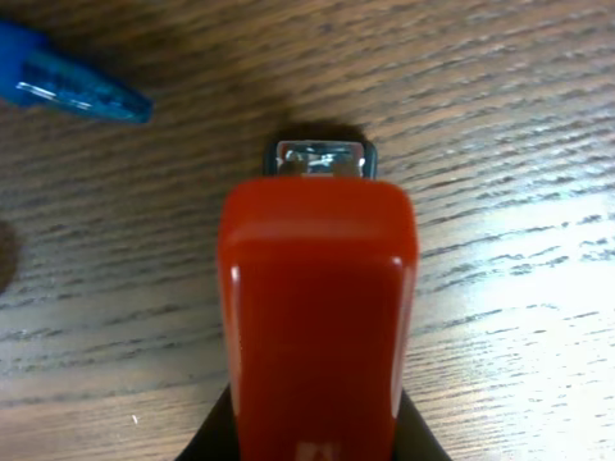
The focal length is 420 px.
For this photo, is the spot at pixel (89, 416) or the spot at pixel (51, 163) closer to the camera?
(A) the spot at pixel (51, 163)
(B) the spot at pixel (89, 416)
A
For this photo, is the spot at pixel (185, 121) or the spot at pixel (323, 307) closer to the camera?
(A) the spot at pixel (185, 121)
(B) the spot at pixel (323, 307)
B
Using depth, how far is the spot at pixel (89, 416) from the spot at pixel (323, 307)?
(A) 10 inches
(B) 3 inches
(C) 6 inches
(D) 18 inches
B
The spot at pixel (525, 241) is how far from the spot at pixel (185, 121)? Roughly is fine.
3 inches
